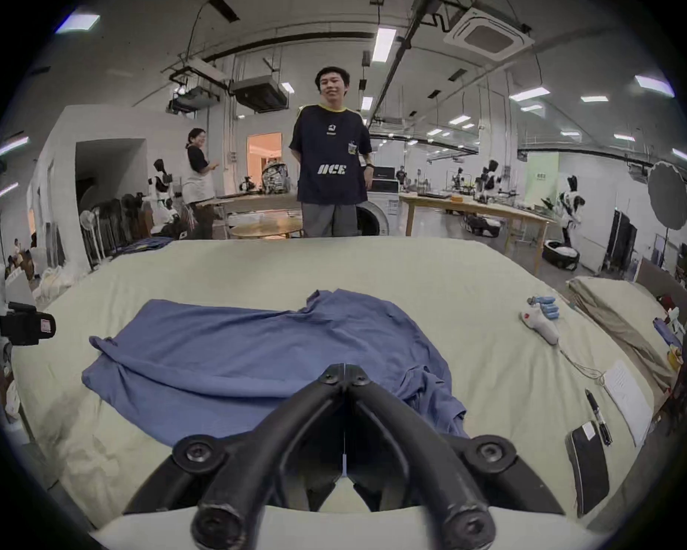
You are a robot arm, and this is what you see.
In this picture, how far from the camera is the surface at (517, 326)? Around 367 mm.
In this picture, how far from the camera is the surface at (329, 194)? Around 1158 mm.
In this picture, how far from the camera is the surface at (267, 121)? Around 4873 mm.
